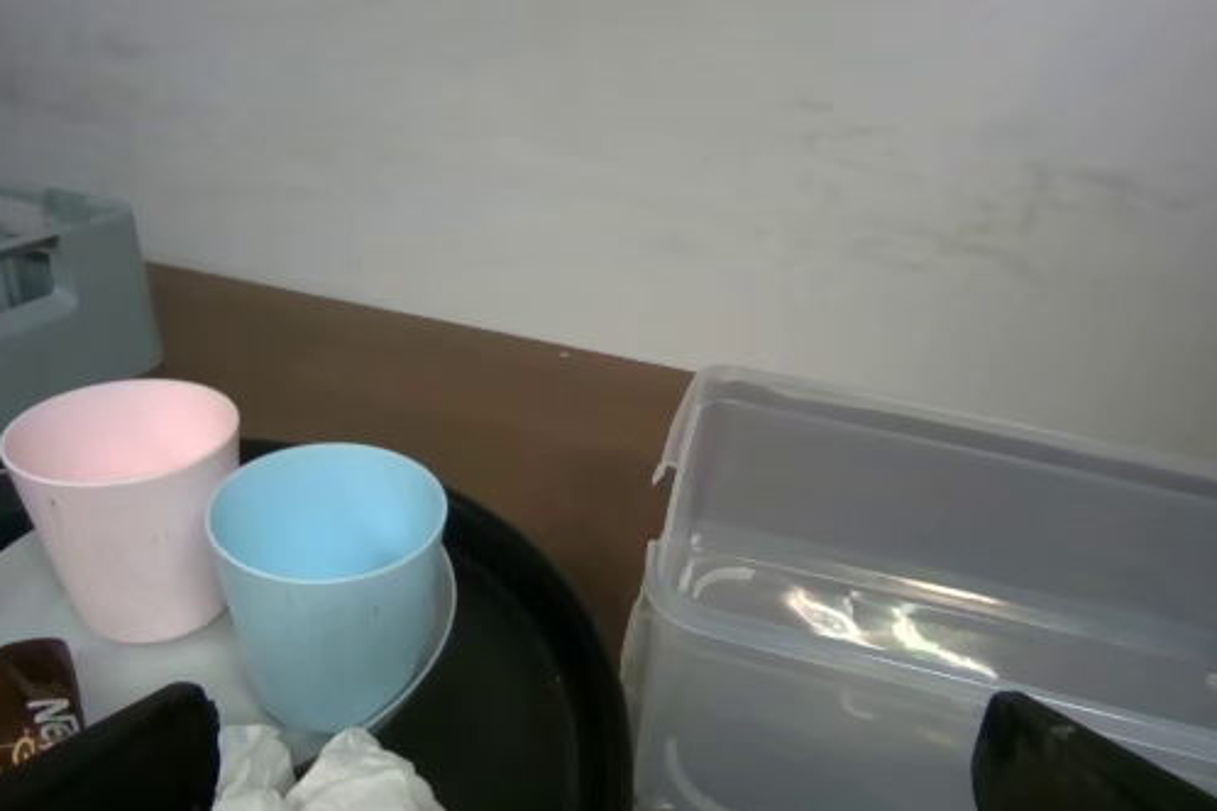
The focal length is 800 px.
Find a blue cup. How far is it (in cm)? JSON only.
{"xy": [331, 511], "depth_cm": 28.3}
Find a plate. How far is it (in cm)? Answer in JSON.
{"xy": [8, 607], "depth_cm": 30.4}
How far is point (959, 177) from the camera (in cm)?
53.3
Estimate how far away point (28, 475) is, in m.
0.261
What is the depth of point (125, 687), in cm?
29.7
